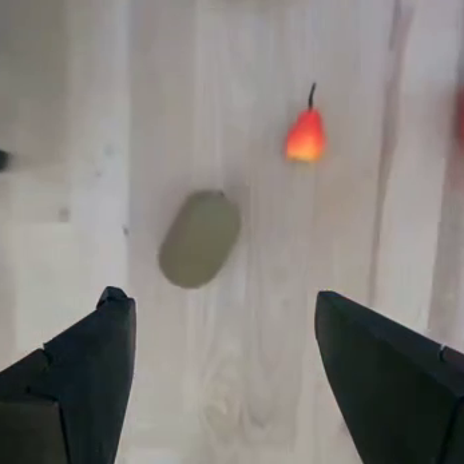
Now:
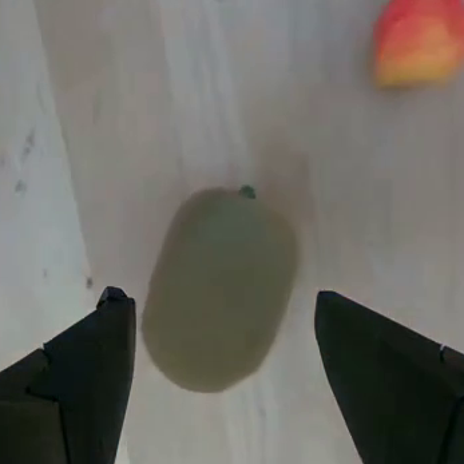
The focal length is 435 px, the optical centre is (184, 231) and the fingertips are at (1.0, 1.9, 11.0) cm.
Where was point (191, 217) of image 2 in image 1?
[192, 203]
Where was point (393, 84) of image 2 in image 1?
[292, 159]
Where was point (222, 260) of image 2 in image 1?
[206, 222]
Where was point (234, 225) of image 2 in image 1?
[213, 207]
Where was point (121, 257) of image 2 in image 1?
[146, 218]
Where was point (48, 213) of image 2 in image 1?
[111, 190]
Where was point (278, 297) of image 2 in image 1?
[228, 245]
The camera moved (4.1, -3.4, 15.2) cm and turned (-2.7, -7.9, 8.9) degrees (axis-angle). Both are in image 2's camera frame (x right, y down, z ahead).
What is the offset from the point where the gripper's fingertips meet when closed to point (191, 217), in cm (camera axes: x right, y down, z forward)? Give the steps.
Same point in image 1: (192, 203)
Lens distortion: small
With the camera's turn undone = (192, 203) rotated by (2.7, 7.9, -8.9) degrees = (246, 176)
Shift in x = 246 - 191 = 55 px
Pixels from centre = 246 - 184 = 62 px
Depth = (focal length · move right - pixels from centre · move ahead) / shift = (435 · 4.1 - 62 · 15.2) / 55 = (1783.5 - 942.4) / 55 = 841.1 / 55 = 15.3 cm
Right of the camera = (x - centre x) · depth / focal length = (191 - 184) · 15.3 / 435 = 0.2 cm
Down from the camera = (y - centre y) · depth / focal length = (217 - 231) · 15.3 / 435 = -0.5 cm
Offset = (right, down, depth) - fingertips = (0.2, -0.5, 15.3) - (1.0, 1.9, 11.0) = (-0.8, -2.4, 4.3) cm
Between the fingers? no
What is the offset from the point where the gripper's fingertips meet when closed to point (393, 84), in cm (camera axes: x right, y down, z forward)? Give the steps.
Same point in image 1: (292, 159)
Lens distortion: small
With the camera's turn undone = (292, 159) rotated by (2.7, 7.9, -8.9) degrees = (345, 113)
Shift in x = 345 - 393 = -48 px
Pixels from centre = 345 - 184 = 161 px
Depth = (focal length · move right - pixels from centre · move ahead) / shift = (435 · 4.1 - 161 · 15.2) / (-48) = (1783.5 - 2447.2) / (-48) = -663.7 / (-48) = 13.8 cm
Right of the camera = (x - centre x) · depth / focal length = (393 - 184) · 13.8 / 435 = 6.6 cm
Down from the camera = (y - centre y) · depth / focal length = (84 - 231) · 13.8 / 435 = -4.7 cm
Offset = (right, down, depth) - fingertips = (6.6, -4.7, 13.8) - (1.0, 1.9, 11.0) = (5.6, -6.6, 2.8) cm
Between the fingers? no
